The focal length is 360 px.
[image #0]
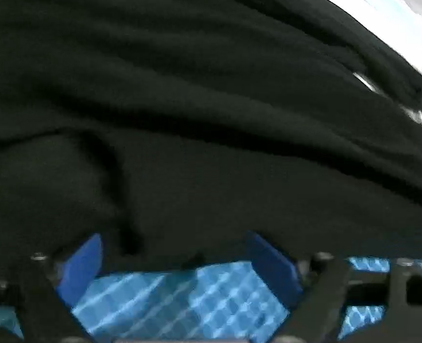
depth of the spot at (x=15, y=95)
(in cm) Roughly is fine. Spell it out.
sixteen centimetres
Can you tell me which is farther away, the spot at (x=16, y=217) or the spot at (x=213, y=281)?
the spot at (x=213, y=281)
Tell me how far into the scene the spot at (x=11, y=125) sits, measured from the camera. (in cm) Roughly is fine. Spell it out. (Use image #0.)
fifteen centimetres
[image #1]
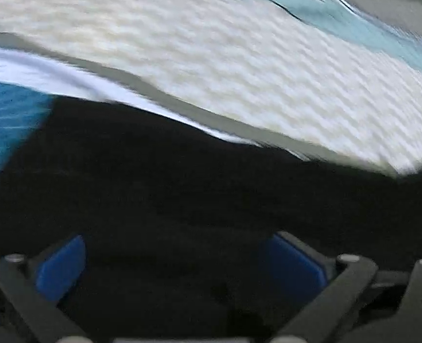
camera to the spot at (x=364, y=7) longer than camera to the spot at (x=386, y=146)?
yes
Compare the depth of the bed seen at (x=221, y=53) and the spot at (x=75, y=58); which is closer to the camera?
the spot at (x=75, y=58)
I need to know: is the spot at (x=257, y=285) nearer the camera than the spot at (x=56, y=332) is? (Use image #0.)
no
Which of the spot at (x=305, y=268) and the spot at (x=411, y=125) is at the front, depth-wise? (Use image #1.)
the spot at (x=305, y=268)
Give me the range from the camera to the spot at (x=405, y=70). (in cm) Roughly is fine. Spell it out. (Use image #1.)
forty-nine centimetres
